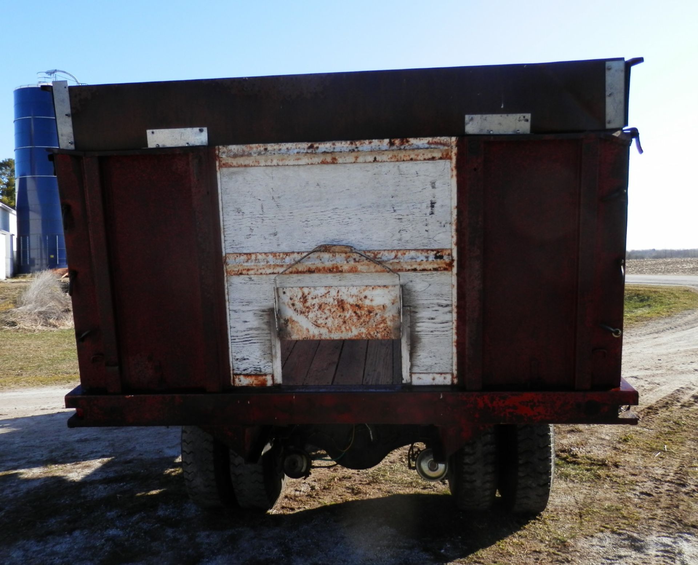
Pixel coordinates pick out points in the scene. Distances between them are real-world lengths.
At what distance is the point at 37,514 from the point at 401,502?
112 inches

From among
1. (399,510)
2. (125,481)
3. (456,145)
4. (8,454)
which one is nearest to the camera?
(456,145)

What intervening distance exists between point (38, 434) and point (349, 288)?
5123 mm

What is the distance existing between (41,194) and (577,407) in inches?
1288

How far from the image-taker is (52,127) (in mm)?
28844

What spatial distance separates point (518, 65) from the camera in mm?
2811

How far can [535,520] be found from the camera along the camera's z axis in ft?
12.1

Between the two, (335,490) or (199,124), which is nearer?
(199,124)

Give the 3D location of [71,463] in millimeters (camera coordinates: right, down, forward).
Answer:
(-2747, 1788, 5133)

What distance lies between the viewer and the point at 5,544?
11.9 ft

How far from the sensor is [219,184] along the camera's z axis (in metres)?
3.01

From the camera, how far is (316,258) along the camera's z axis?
3.01 m

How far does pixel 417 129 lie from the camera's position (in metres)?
2.88

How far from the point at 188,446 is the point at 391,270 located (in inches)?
78.8

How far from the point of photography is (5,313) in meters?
15.6

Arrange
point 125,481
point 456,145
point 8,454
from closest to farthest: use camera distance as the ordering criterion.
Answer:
point 456,145
point 125,481
point 8,454

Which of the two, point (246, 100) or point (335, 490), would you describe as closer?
point (246, 100)

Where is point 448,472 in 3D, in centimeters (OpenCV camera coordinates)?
(72, 138, 378)

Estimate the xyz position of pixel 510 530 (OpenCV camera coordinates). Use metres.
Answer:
(1.10, 1.70, 3.54)

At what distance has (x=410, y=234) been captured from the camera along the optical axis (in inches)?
116

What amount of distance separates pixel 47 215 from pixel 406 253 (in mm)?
32045

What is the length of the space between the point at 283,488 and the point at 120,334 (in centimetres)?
195
